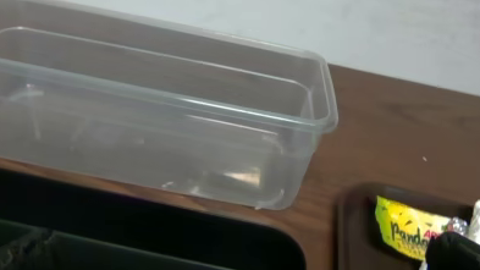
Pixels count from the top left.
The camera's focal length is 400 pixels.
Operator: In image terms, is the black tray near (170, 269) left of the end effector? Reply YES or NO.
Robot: YES
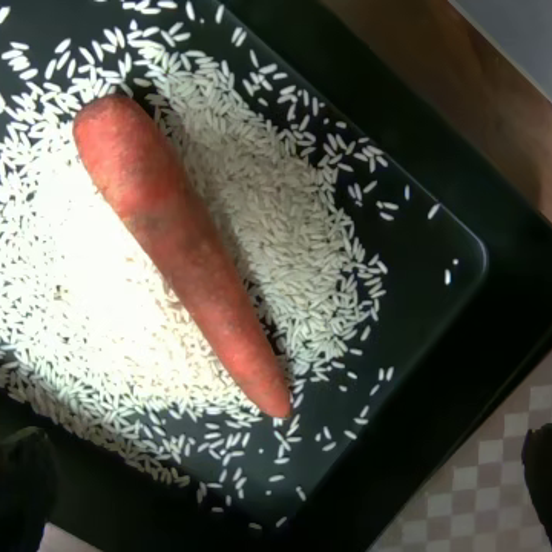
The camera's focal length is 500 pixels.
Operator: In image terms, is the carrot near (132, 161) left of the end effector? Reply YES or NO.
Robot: YES
